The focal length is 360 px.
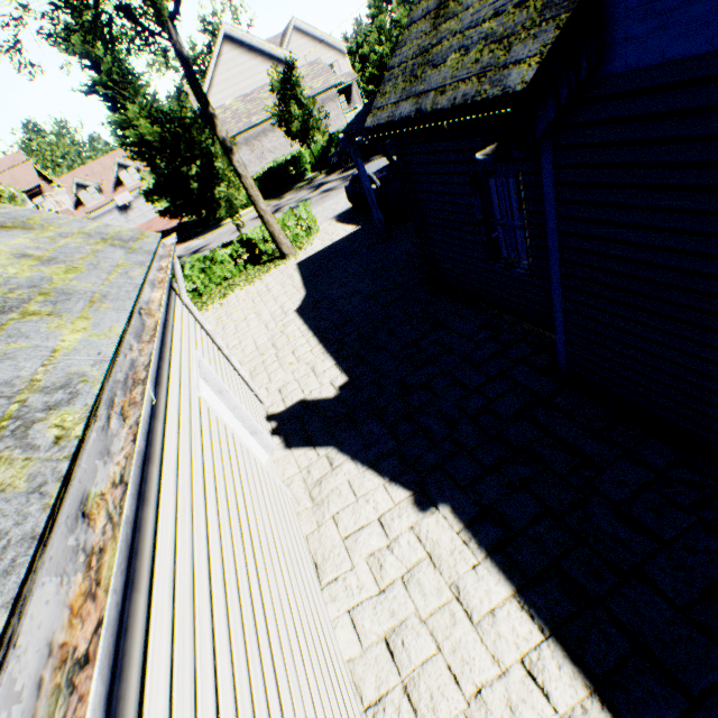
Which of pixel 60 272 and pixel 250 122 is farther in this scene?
pixel 250 122

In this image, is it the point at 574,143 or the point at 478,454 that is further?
the point at 478,454

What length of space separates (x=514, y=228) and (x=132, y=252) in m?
5.30

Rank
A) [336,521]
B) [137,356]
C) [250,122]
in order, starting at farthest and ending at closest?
[250,122] > [336,521] > [137,356]

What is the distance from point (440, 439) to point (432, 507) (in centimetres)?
101

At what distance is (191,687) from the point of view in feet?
5.38

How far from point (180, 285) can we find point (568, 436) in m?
6.06

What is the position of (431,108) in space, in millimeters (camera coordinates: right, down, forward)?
(1023, -3544, 5074)

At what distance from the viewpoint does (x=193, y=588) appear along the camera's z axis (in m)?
2.05

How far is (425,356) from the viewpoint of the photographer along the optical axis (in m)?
6.59

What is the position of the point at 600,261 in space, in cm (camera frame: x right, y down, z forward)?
(240, -96, 356)

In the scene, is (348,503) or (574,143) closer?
(574,143)

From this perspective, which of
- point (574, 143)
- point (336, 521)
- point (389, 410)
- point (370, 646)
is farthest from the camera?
point (389, 410)

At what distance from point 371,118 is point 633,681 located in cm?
829

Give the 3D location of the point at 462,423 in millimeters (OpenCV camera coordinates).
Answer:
(1485, 923, 5137)

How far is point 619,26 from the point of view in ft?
7.99

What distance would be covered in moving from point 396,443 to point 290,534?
1927 mm

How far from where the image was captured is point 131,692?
1366 mm

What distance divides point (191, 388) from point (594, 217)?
4.43 m

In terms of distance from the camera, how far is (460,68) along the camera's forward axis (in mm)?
4707

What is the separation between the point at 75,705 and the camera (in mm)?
885

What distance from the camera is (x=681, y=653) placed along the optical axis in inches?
108

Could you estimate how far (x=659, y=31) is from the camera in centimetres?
228
